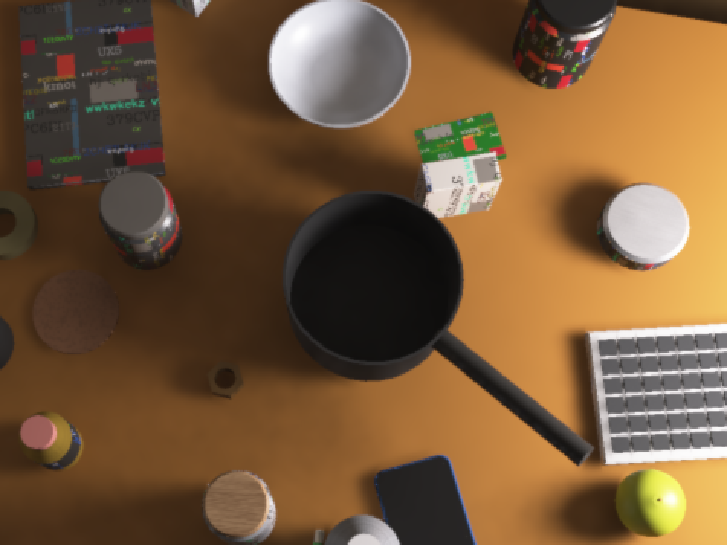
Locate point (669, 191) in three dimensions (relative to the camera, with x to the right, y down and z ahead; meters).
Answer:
(0.306, -0.081, 1.250)

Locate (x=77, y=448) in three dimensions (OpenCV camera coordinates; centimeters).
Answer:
(-27.5, 16.9, 116.0)

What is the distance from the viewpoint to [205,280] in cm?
123.9

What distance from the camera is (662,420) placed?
120.3 centimetres

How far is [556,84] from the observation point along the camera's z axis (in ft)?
4.247

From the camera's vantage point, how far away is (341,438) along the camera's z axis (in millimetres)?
1202

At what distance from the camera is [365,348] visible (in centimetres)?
122.3

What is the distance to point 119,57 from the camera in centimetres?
129.0

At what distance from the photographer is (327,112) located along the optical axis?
1.287 metres

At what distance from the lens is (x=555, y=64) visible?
1249 millimetres

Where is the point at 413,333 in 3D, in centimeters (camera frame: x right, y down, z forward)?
(4.9, 6.1, 122.9)

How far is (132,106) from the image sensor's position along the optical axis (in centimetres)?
127.6

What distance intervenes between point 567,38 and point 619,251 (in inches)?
8.47
